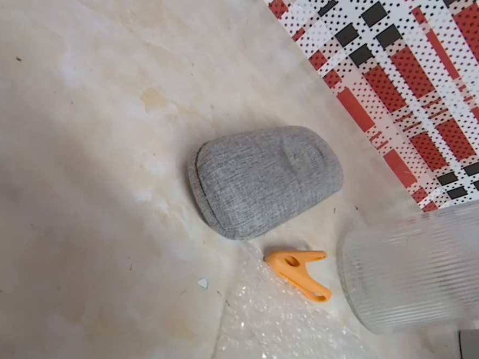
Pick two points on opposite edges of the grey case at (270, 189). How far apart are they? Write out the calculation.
Actual size ≈ 5.6 cm
Endpoints: (240, 134), (287, 220)
Size in pixels = √((287 − 240)² + (220 − 134)²) = 98 px
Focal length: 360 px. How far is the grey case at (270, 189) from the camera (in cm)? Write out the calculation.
Distance from the camera = focal length × actual size ÷ size in pixels = 360 × 5.6 ÷ 98 = 20.6 cm
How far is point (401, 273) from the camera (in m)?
0.270
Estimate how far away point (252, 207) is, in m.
0.202
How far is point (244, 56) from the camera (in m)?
0.323
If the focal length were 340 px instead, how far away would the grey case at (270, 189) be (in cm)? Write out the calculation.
Distance from the camera = focal length × actual size ÷ size in pixels = 340 × 5.6 ÷ 98 = 19.4 cm
